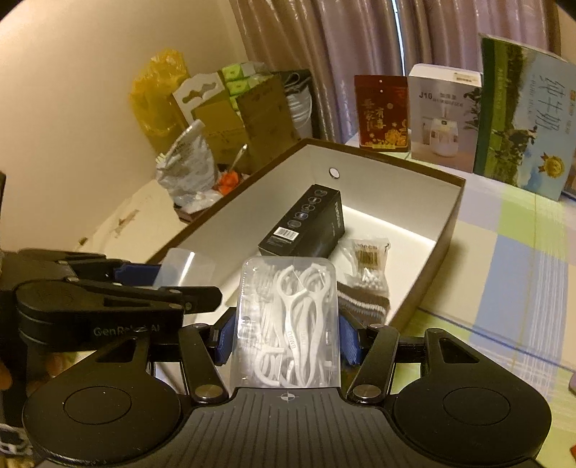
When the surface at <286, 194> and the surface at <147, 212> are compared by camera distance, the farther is the surface at <147, 212>.
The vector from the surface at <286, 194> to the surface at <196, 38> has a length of 155.4 cm.
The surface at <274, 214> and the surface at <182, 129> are 108.4 cm apart.
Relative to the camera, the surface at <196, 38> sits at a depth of 120.8 cm.
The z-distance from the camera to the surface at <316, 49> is 116.0 cm.
